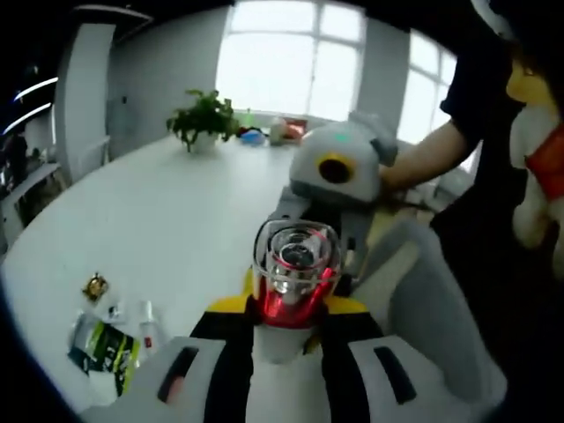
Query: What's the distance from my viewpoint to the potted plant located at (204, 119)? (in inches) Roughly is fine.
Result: 29 inches
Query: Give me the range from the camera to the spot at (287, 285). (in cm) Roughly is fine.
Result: 8 centimeters
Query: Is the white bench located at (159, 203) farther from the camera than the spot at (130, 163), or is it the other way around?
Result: the spot at (130, 163)
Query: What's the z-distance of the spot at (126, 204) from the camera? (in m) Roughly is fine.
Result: 0.41 meters
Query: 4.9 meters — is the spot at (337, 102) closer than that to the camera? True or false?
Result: true
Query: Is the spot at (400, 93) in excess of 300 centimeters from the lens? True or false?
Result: false
